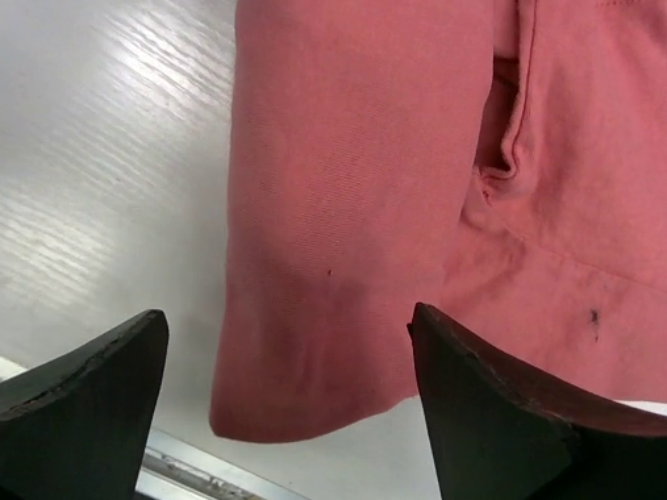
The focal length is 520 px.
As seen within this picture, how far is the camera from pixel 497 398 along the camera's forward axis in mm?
89

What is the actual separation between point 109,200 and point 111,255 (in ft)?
0.06

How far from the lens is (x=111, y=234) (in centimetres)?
17.5

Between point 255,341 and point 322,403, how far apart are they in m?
0.03

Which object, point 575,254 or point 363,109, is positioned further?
point 575,254

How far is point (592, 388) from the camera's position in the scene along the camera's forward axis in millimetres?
215

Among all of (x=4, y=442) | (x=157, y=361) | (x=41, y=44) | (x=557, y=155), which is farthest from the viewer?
(x=557, y=155)

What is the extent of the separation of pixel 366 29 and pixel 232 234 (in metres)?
0.07

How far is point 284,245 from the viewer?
0.493 ft

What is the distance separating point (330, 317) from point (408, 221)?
3.9cm

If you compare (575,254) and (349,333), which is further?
(575,254)

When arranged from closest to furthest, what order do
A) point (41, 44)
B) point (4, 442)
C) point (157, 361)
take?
1. point (4, 442)
2. point (157, 361)
3. point (41, 44)

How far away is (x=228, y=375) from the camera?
160 millimetres

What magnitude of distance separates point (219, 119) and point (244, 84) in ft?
0.12

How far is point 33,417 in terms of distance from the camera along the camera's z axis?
0.08m

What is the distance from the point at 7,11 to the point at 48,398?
0.452ft

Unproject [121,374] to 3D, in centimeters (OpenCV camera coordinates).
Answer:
(-4.7, 2.8, 11.3)

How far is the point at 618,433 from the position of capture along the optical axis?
61 mm

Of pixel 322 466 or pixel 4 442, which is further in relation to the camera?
pixel 322 466

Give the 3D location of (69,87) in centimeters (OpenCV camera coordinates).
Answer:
(-8.7, -5.4, 16.6)

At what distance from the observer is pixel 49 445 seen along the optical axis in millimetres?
82

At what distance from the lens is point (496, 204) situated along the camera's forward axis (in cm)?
19.5

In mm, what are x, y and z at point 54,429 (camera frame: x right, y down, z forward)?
(-46, 30, 83)
